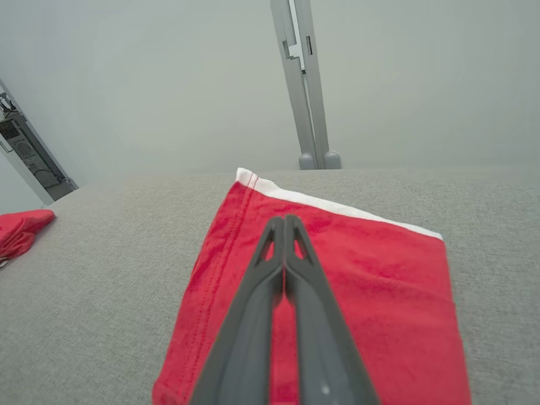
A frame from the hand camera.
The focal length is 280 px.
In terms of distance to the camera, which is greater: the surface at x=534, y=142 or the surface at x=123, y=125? the surface at x=123, y=125
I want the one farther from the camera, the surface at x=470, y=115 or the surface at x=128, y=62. the surface at x=128, y=62
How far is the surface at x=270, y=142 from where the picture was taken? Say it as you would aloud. twenty-nine inches
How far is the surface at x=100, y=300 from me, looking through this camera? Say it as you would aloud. ten inches
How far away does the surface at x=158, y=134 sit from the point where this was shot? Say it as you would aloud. thirty-four inches
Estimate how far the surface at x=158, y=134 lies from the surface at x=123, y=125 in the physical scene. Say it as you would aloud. five inches
